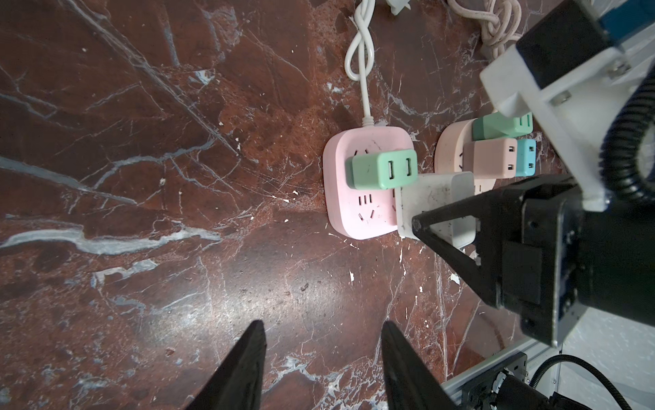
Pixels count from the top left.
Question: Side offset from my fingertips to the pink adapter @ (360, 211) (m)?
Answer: right: 0.034 m

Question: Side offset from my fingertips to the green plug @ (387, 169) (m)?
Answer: right: 0.048 m

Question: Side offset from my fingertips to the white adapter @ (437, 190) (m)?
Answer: right: 0.091 m

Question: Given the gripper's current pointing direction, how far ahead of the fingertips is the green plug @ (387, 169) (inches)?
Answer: about 4.1 in

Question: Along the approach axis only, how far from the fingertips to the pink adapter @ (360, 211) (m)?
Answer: about 0.127 m

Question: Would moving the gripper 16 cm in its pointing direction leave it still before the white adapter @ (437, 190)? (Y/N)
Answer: N

